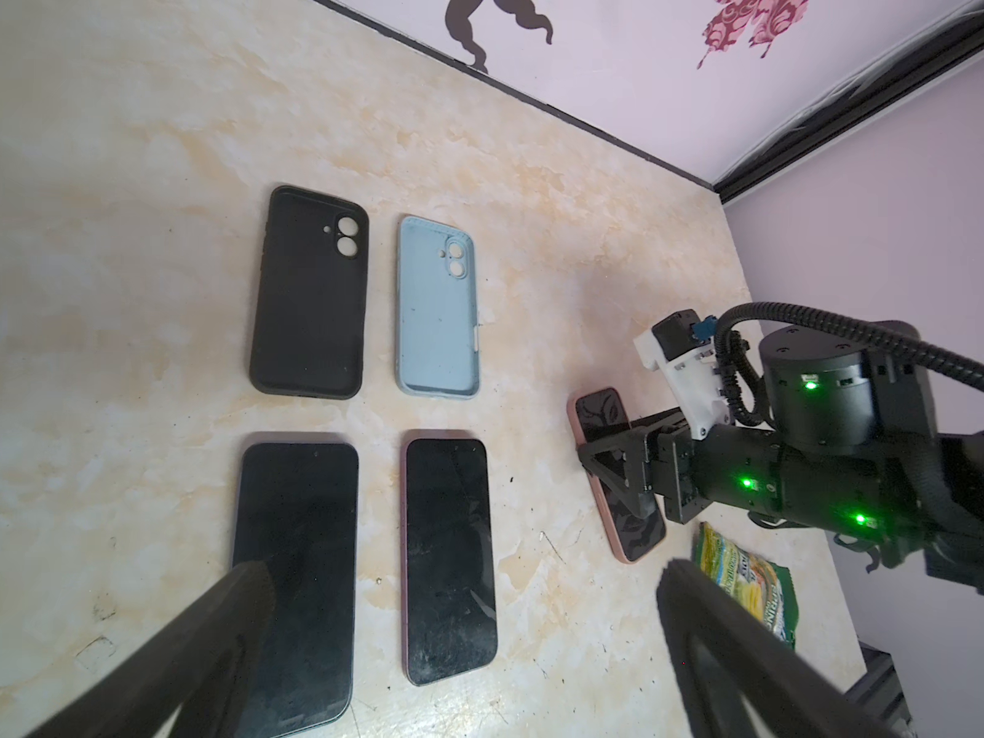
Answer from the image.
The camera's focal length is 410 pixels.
Placing cropped thumbnails of the dark-rimmed phone located at (299, 575) and the pinkish-rimmed phone located at (449, 555) side by side in their original left-to-right order, which would be at the left end, the dark-rimmed phone located at (299, 575) or the pinkish-rimmed phone located at (449, 555)?

the dark-rimmed phone

If the black soft case located at (309, 294) were pushed to the right in the image, would it end up nearer the photo's centre?

yes

Suppose you stand behind the camera facing the same way. Which shoulder, right or left, is the black soft case located at (309, 294) farther from?

right

Turn this picture through a full turn: is the dark-rimmed phone located at (299, 575) then on the right or left of it?

left

